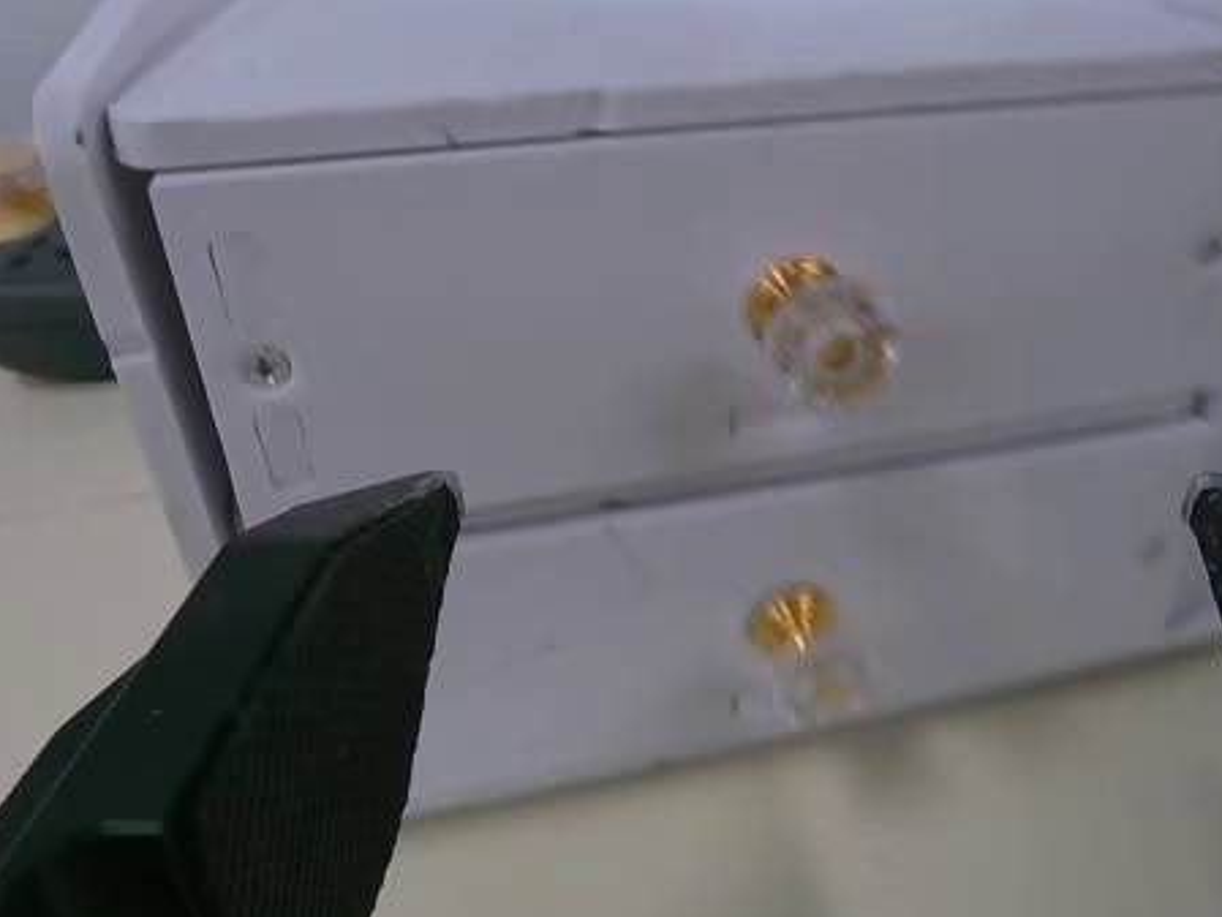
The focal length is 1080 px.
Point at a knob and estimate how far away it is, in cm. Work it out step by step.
Pixel: (828, 333)
Edges: (783, 260), (868, 395)
Size in the image = sqrt((868 - 783)**2 + (395 - 260)**2) = 160 px
Physical size ~ 2.2 cm
Depth = focal length * physical size / size in the image = 1080 * 2.2 / 160 = 14.8 cm
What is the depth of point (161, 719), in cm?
6.0
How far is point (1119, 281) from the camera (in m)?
0.162
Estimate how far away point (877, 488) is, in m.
0.169
